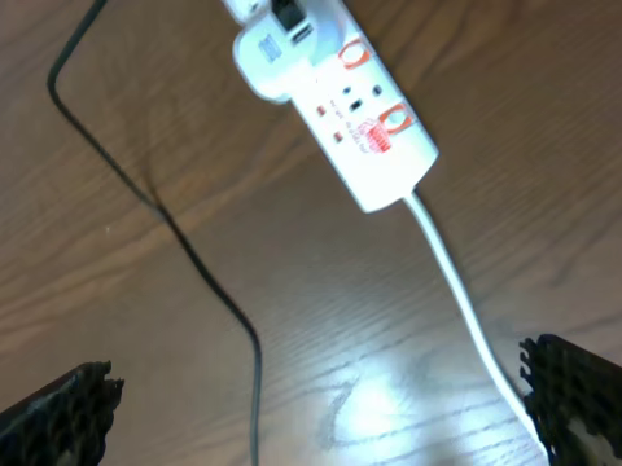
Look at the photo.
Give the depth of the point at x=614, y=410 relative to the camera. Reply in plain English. Roughly 2.6 inches from the viewpoint.
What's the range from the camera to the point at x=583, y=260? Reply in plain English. Somewhere near 12.0 inches.
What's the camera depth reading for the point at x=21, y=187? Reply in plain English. Maybe 15.0 inches.
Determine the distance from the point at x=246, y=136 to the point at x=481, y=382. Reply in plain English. 10.6 inches
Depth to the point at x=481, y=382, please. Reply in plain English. Somewhere near 12.9 inches.
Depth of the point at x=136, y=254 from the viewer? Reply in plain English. 14.5 inches, roughly.
